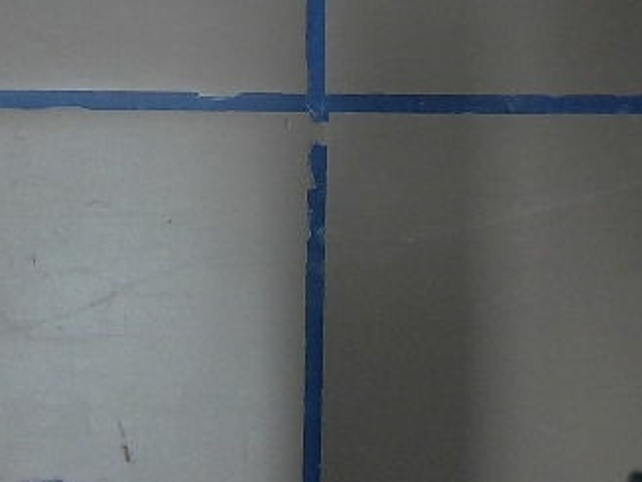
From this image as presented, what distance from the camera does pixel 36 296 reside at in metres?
0.494

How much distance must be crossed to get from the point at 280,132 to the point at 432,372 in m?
0.158

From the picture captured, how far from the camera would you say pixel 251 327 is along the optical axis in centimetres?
50.6

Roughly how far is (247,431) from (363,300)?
9.8 centimetres

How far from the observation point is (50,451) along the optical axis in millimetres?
511

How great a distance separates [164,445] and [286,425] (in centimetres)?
6.9

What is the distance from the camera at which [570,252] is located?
1.678ft

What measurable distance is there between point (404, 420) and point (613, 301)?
13.3 cm

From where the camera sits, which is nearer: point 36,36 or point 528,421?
point 36,36

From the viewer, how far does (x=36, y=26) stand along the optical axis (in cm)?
46.6

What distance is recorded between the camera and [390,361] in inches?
20.30

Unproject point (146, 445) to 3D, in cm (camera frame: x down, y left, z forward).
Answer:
(11.4, 9.7, 51.4)

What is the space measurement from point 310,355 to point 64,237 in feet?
0.490

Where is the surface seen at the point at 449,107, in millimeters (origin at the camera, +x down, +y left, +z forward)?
(-72, -69, 491)

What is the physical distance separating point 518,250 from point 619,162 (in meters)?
0.072

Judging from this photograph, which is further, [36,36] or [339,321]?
[339,321]

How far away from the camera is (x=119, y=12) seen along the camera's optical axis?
46.8 cm

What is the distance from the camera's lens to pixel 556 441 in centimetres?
53.1

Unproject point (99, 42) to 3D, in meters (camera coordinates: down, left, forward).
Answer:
(-0.105, 0.117, 0.471)

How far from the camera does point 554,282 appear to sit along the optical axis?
1.686 ft
